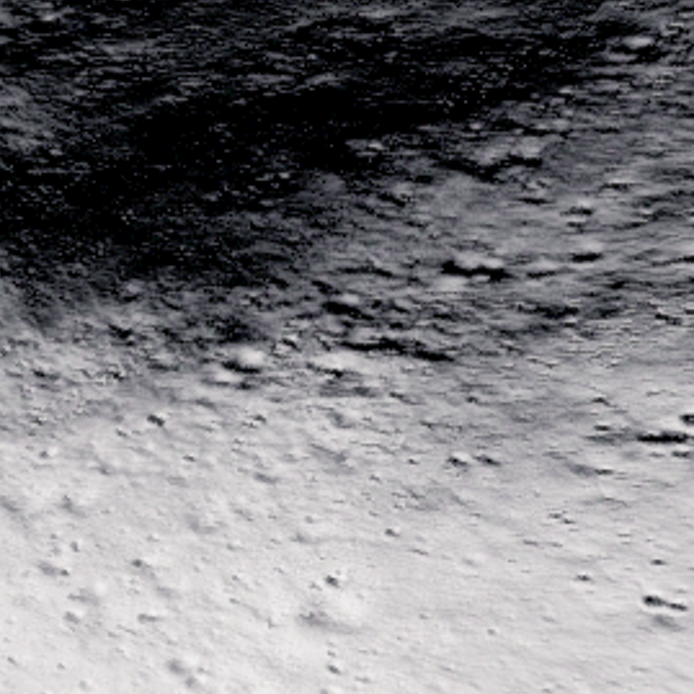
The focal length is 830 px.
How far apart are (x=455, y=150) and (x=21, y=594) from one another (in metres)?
25.1

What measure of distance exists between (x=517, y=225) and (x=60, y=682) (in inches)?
882

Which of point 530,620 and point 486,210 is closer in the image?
point 530,620

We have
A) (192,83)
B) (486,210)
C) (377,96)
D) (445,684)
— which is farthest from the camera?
(192,83)

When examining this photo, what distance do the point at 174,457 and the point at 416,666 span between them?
446 inches

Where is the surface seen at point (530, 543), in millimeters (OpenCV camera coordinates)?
(4261, 4581, 23059)

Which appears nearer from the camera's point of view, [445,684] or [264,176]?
[445,684]

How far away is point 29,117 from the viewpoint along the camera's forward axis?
4545 cm

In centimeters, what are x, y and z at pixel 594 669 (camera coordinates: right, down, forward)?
(474, 627, 1963)

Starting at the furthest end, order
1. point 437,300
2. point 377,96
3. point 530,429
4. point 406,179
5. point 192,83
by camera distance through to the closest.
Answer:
1. point 192,83
2. point 377,96
3. point 406,179
4. point 437,300
5. point 530,429

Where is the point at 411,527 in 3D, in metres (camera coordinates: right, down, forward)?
(1.48, 4.61, 24.29)

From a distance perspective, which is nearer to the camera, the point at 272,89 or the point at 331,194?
the point at 331,194

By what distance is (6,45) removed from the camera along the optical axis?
5103 cm

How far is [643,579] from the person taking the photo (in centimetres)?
2141

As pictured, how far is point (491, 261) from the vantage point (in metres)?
32.4

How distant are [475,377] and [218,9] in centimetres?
3320

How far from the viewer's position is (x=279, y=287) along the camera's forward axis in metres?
34.6

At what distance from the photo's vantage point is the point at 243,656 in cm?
2110

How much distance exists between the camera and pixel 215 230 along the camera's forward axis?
124ft

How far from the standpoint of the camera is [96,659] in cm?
2136

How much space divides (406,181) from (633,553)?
1935 cm

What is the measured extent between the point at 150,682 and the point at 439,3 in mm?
37786

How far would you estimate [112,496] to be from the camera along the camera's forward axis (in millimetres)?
27116
